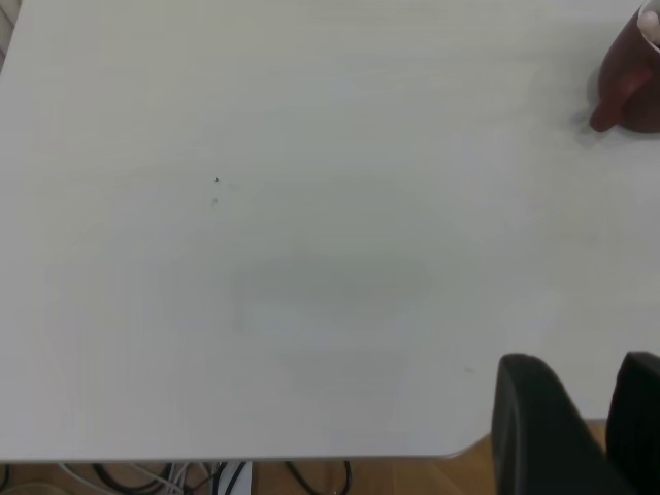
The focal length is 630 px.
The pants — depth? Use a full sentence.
No pants in view, so I can't say.

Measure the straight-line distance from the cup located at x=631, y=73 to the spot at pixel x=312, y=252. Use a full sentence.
Taking depth into account, the cup located at x=631, y=73 and the spot at pixel x=312, y=252 are 11.2 inches apart.

